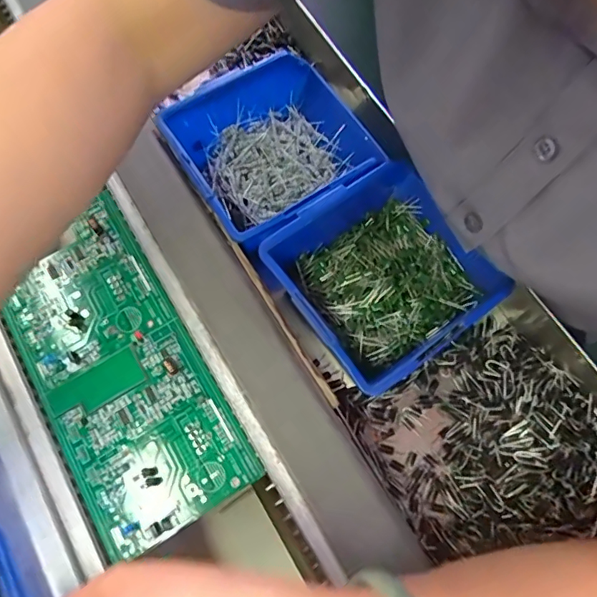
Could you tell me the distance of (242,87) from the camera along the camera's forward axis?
36.6 centimetres

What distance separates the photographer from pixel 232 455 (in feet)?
0.949

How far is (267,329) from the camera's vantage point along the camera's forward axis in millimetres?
307

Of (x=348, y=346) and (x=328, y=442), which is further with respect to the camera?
(x=348, y=346)

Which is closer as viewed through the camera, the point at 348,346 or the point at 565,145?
the point at 565,145

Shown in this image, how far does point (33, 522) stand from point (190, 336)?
0.131 meters

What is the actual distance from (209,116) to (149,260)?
12.4 cm

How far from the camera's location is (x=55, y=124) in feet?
0.758

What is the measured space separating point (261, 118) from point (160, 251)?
14.3 cm

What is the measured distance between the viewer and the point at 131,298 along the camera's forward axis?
0.322 meters

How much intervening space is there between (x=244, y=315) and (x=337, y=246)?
93 mm

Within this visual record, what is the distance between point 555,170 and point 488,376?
0.155 metres

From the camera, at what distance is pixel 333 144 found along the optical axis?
38.2 cm

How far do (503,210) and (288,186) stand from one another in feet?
0.552

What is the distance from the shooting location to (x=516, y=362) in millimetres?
339

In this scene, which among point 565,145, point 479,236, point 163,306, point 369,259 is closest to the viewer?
point 565,145

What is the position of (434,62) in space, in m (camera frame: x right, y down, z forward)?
(0.066, -0.115, 0.240)

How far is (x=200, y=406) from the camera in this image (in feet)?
0.974

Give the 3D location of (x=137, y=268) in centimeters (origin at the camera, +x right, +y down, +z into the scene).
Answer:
(-10.8, -2.0, 32.8)

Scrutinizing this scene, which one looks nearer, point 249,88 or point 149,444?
point 149,444

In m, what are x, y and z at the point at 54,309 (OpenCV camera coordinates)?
(-0.159, 0.007, 0.321)

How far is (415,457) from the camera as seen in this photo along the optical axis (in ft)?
1.086

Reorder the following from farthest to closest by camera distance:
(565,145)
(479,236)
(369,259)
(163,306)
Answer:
(369,259)
(163,306)
(479,236)
(565,145)
